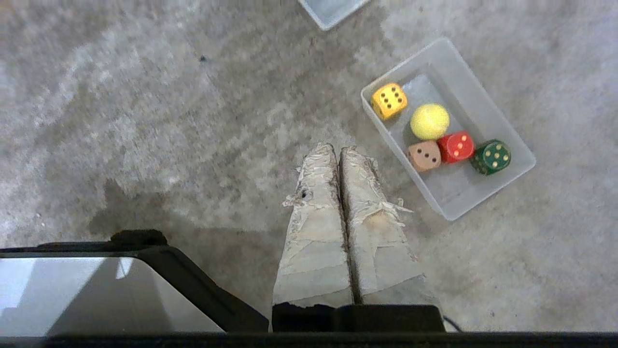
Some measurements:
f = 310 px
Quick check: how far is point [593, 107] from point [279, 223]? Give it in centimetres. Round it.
Approximately 64 cm.
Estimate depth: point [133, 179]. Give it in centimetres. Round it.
The depth is 62 cm.
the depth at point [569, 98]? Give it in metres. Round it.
I'd estimate 0.58 m.
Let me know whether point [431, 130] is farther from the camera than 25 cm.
yes
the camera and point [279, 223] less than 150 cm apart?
yes
